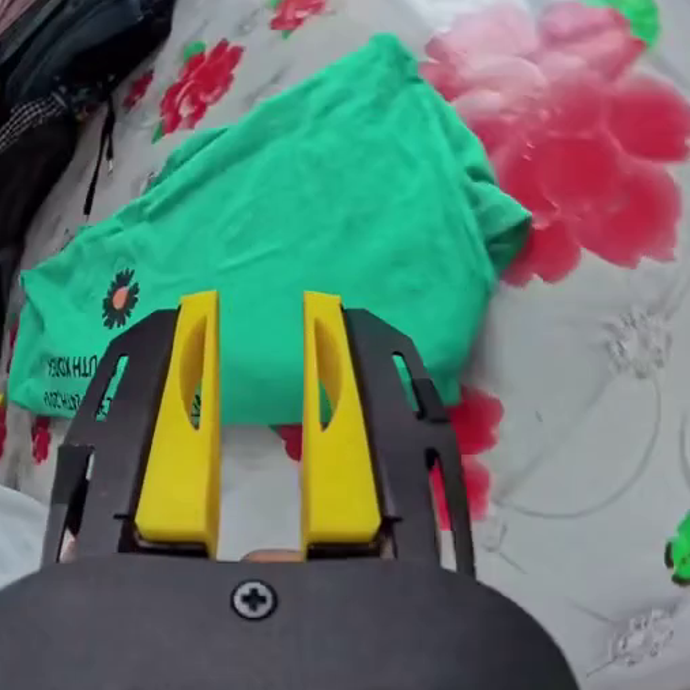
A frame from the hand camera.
How far from the camera would you say the point at [331, 159] is in m? Use a full sentence.
The distance from the camera to the point at [331, 159] is 0.289 metres.
How far from the camera would you say the point at [575, 294] is in m? Use a full sentence.
The distance from the camera to the point at [575, 294] is 0.227 metres.
How far from the camera would you say the point at [170, 4] is in m? Use a full sentence.
The distance from the camera to the point at [170, 4] is 0.561 metres.
How far from the camera would you say the point at [25, 592] is in m? Use a full sentence.
The distance from the camera to the point at [25, 592] is 0.037 metres.
